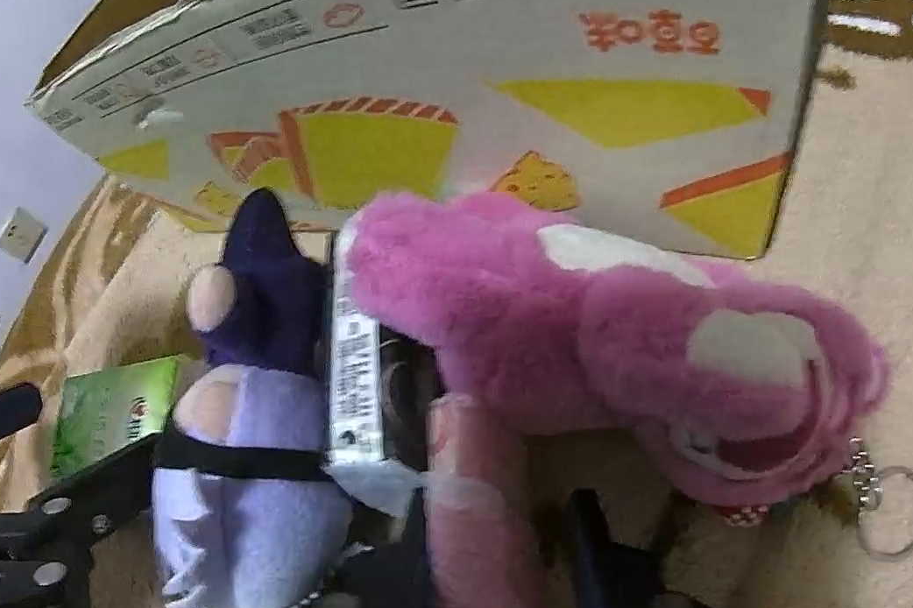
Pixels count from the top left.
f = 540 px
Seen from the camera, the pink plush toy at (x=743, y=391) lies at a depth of 8 centimeters.
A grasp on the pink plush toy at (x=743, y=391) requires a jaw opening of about 4 centimeters.
